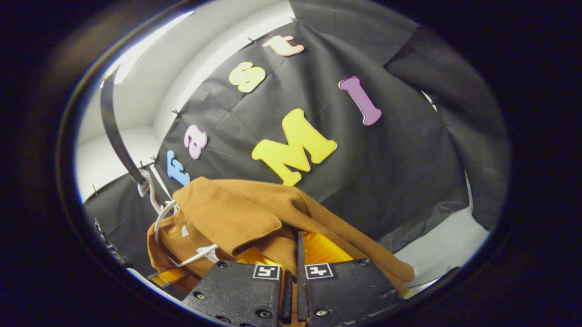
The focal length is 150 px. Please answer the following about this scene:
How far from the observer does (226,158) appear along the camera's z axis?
710 millimetres

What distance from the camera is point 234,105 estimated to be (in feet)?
2.214

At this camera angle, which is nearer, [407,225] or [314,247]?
[314,247]

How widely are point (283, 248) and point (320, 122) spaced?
0.645 m

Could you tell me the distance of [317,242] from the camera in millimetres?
103

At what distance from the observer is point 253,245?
97mm

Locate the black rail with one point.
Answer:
[113, 131]

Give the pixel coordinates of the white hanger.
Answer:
(157, 230)

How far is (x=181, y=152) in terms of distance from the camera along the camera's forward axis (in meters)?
0.725

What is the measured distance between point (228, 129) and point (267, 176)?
351 mm

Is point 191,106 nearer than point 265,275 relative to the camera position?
No

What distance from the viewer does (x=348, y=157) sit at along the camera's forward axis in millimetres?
657

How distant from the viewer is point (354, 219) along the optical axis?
0.713 m

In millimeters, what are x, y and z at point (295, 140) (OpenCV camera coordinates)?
(17, -143, 666)

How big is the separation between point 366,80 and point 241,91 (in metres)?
0.676

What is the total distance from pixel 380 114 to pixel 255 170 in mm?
710

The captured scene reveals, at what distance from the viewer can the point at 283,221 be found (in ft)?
0.403

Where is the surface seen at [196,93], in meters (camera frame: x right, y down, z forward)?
(-0.637, -0.553, 0.688)

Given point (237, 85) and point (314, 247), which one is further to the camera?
point (237, 85)
